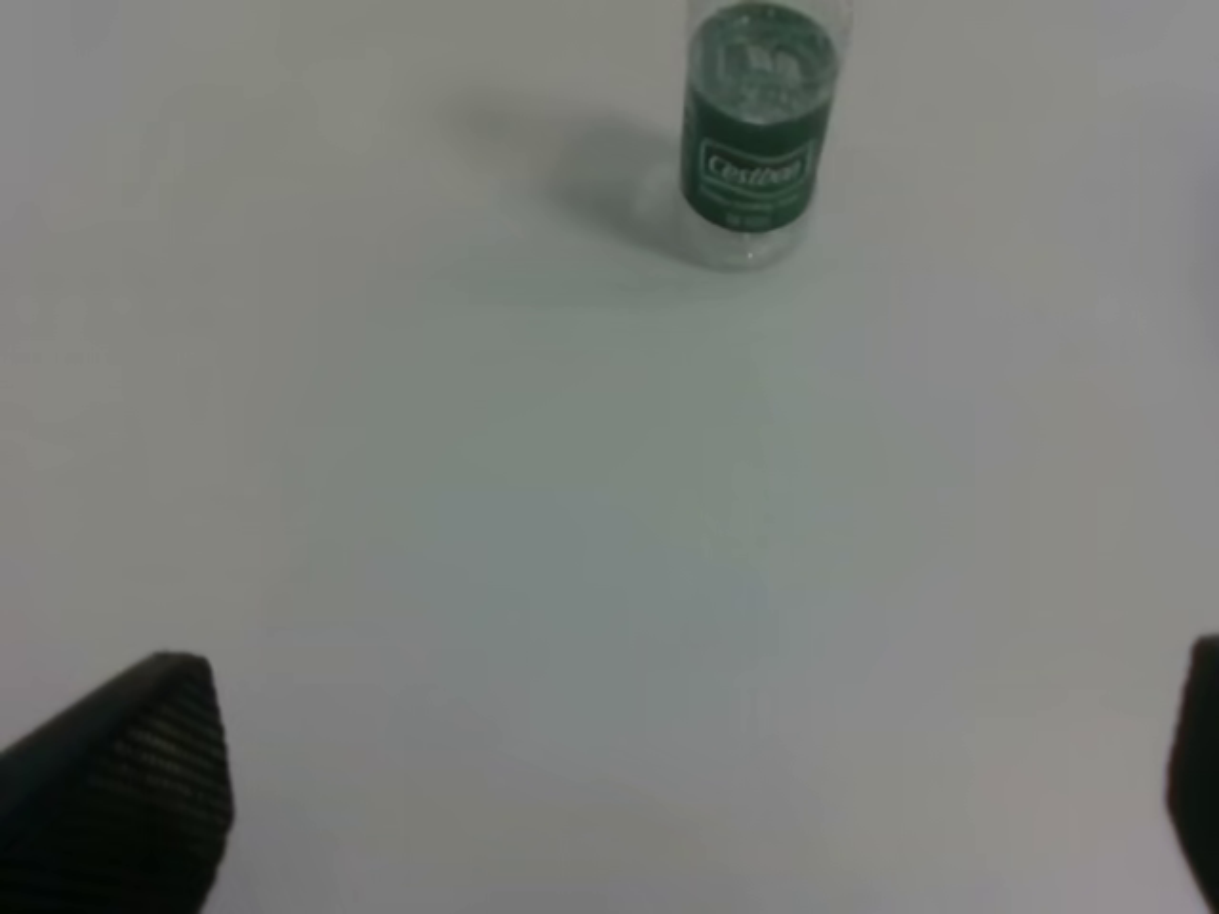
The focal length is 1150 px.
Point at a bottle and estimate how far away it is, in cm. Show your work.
Position in the image: (764, 56)
Edge pixels: (685, 129), (823, 137)
Apparent size = √((823 - 685)² + (137 - 129)²) = 138 px
Actual size ≈ 4.9 cm
Distance = focal length × actual size / apparent size = 1150 × 4.9 / 138 = 40.8 cm
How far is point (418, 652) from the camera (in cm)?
37.3
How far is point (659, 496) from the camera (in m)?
0.407
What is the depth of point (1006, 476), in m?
0.413
